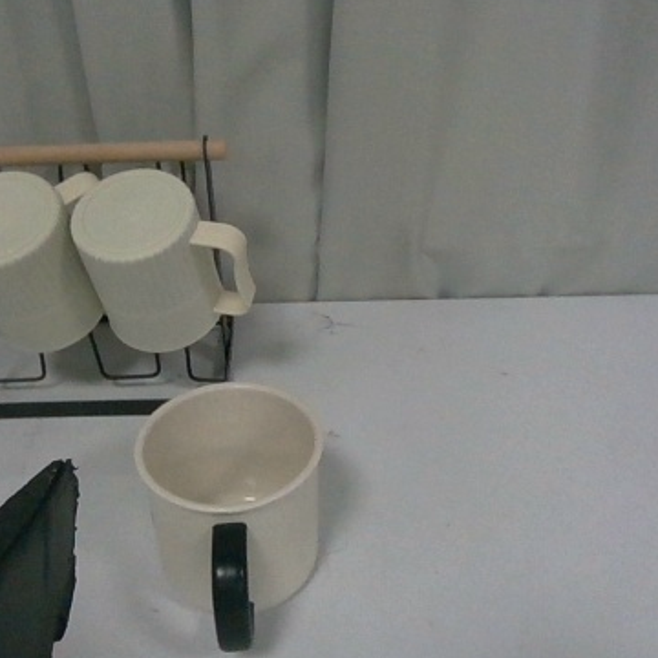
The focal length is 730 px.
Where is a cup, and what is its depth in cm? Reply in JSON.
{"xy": [231, 452], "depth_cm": 42.5}
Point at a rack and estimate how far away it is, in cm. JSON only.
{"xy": [185, 154], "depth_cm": 47.9}
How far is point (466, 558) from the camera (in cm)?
40.1
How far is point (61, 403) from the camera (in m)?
0.51
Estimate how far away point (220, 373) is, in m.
0.54
